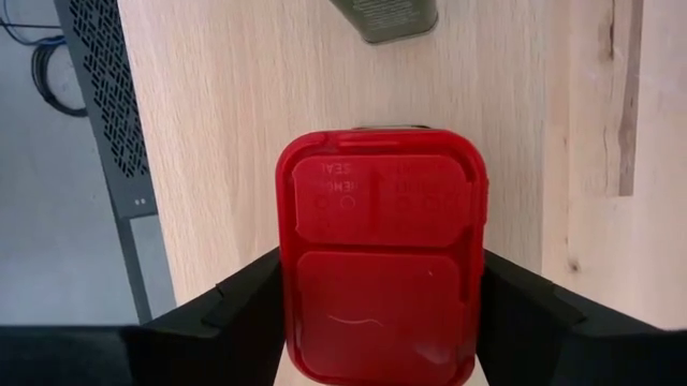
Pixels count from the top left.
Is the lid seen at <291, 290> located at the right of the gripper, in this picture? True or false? False
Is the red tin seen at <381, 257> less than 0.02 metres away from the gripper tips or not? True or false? False
